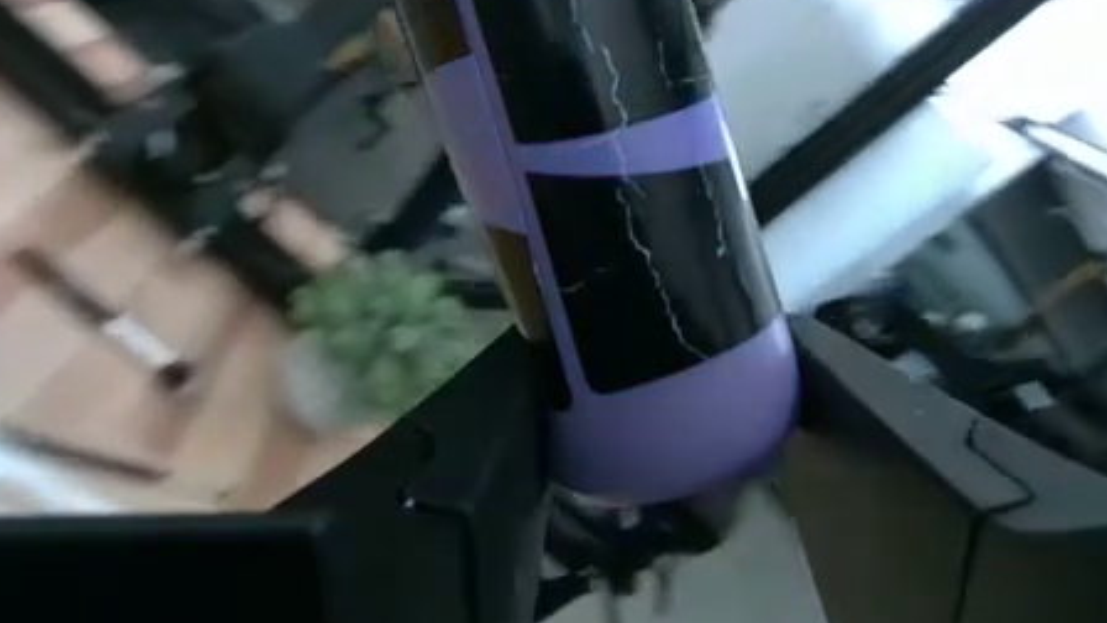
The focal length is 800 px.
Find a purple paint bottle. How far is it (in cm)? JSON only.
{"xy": [581, 137], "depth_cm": 8.5}
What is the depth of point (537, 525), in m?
0.088
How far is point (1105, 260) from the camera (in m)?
4.409
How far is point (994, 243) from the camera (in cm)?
464.0
